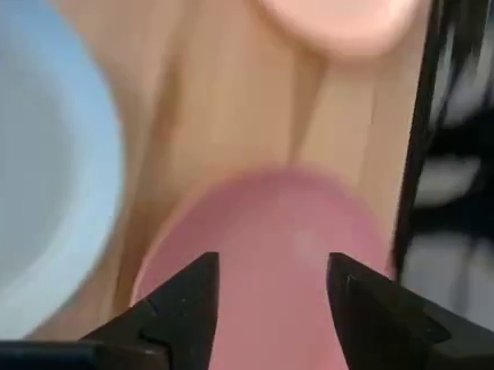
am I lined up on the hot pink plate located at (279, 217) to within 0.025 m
No.
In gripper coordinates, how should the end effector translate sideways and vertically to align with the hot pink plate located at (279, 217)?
1.6 cm right; 4.9 cm down.
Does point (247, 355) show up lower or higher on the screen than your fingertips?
Lower.
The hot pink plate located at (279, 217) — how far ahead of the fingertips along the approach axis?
About 16.5 cm.
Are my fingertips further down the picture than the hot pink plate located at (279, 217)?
Yes.
